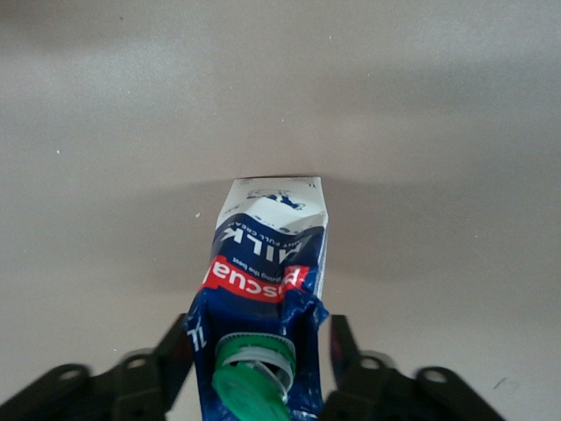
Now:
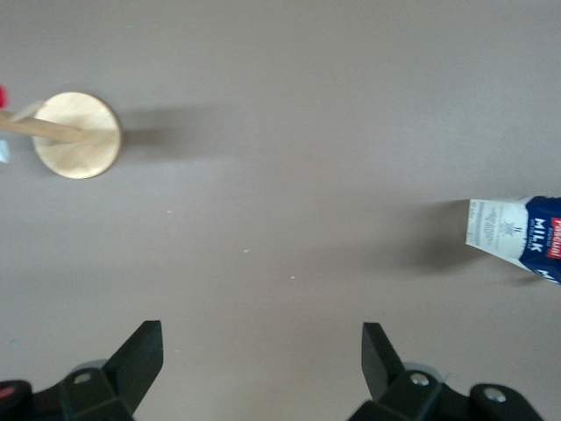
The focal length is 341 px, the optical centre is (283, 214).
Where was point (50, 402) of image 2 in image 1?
on the gripper
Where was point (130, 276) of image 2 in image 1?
[21, 254]
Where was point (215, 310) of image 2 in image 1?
[160, 299]
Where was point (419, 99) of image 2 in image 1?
out of view
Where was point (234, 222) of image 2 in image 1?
[173, 168]
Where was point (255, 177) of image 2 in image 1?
[202, 85]
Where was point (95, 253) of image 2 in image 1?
out of view
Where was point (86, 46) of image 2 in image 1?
out of view
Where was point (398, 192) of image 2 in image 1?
[470, 110]
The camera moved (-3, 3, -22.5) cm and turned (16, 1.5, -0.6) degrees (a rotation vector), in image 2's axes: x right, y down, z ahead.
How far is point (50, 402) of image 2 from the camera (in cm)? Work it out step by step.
Match in image 1: it moves with the camera, so can't triangulate
Depth ≈ 10.1 cm
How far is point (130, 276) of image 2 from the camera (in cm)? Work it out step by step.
Match in image 1: (21, 254)
Lens distortion: small
Without the rotation = (21, 254) rotated by (-16, -1.5, 0.6) degrees = (-15, 355)
Disparity in x = -15 − 130 = -145 px
Pixels from centre = -15 − 283 = -298 px
Depth = (focal length × move right − pixels from centre × move ahead) ÷ disparity = (341 × (-3) − (-298) × (-22.5)) ÷ (-145) = (-1023 − 6705) ÷ (-145) = -7728 ÷ (-145) = 53.3 cm
